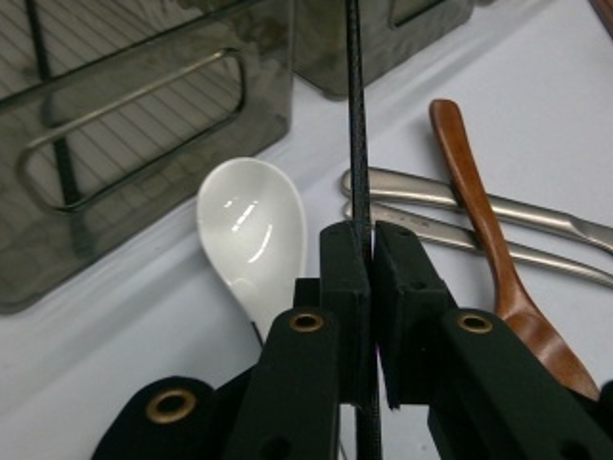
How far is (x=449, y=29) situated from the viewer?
0.908 feet

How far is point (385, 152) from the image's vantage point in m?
0.214

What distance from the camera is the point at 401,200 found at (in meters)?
0.193

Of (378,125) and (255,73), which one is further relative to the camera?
(378,125)

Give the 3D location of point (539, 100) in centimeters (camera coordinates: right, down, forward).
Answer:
(14.3, -7.9, 24.7)

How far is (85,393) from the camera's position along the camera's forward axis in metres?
0.142

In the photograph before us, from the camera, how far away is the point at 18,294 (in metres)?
0.150

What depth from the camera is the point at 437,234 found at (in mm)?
181

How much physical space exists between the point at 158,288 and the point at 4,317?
5.3cm

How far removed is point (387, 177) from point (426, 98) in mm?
75

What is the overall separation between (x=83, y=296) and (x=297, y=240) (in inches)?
3.32

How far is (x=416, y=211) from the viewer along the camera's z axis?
19.2 cm

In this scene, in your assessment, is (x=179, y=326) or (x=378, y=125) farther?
(x=378, y=125)

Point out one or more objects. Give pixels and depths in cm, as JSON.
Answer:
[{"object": "white spoon", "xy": [251, 230], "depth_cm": 16.9}]

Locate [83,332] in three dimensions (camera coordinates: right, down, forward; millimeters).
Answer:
(-81, 37, 154)

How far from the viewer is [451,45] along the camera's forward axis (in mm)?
275

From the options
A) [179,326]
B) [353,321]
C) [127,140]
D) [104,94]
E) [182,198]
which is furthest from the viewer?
[127,140]

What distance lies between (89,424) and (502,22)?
0.344 metres
